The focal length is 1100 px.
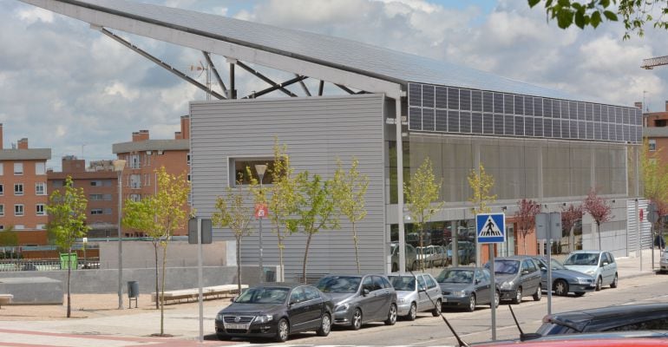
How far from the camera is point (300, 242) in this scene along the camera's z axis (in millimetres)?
45281

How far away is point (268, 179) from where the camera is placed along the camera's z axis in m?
46.4

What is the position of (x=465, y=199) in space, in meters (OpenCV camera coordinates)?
(6.18, 1.24, 51.50)

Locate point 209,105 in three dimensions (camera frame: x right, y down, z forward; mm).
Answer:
(-5275, -2886, 46406)

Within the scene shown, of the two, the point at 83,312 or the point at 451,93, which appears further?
the point at 451,93

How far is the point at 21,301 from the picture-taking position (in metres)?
36.1

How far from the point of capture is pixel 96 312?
34125 millimetres

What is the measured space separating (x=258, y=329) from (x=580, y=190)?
1707 inches

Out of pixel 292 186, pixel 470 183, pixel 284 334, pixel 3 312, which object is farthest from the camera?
pixel 470 183

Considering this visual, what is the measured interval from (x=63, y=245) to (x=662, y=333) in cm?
2856

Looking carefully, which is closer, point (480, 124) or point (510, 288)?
point (510, 288)

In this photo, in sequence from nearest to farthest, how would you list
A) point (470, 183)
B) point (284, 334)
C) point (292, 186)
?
point (284, 334)
point (292, 186)
point (470, 183)

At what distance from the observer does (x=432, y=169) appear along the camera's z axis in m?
48.4

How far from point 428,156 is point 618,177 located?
2663 cm

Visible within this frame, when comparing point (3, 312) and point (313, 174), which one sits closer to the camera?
point (3, 312)

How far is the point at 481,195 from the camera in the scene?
49.7 metres

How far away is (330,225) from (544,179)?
19.8 meters

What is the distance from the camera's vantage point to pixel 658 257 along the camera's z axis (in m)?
68.6

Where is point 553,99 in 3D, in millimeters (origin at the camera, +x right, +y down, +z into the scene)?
(11610, -3916, 57812)

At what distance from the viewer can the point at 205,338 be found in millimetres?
26641

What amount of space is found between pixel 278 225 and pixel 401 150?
6633 millimetres

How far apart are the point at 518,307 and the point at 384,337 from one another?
10476 millimetres

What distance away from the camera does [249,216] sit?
44625mm
